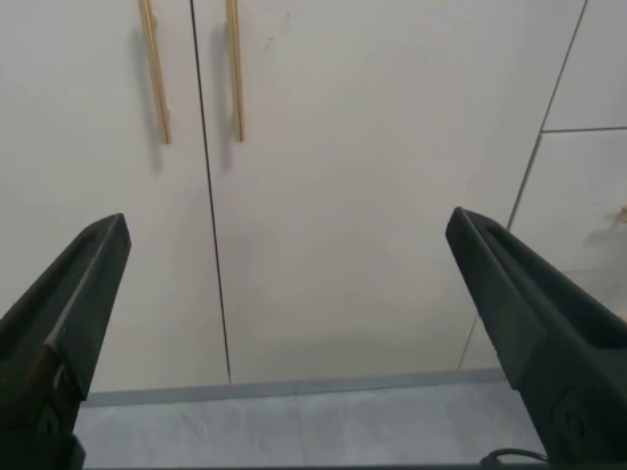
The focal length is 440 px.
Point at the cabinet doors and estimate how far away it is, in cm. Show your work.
Location: (366, 201)
Endpoints: (213, 191), (517, 191)
Size in the image = 517 - 213 = 304 px
Actual size ~ 39.6 cm
Distance = focal length * actual size / size in the image = 440 * 39.6 / 304 = 57.3 cm
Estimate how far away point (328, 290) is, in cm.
63.7
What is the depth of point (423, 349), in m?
0.727
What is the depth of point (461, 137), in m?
0.517
